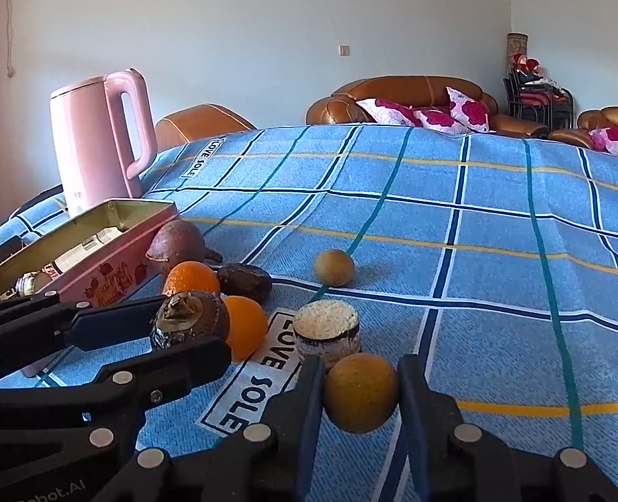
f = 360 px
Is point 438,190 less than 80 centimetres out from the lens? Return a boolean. true
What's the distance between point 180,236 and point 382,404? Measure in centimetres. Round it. approximately 21 centimetres
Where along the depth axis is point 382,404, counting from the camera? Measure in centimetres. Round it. approximately 10 centimetres
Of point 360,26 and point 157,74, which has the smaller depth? point 157,74
